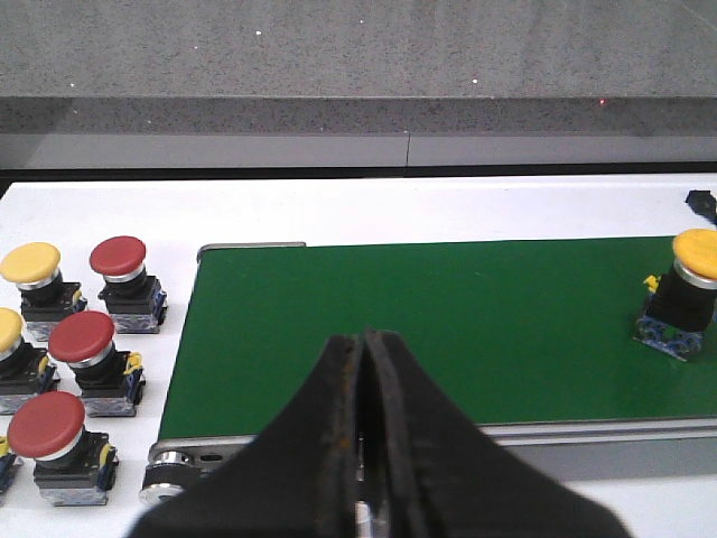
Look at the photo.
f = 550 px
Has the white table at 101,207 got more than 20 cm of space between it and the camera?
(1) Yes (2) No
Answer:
1
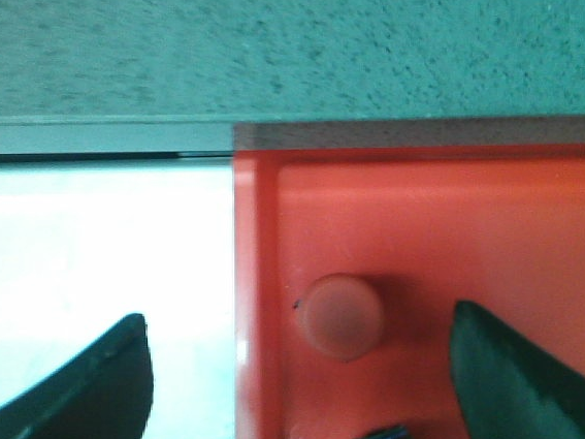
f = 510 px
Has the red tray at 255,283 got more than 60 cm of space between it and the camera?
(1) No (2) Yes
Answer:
1
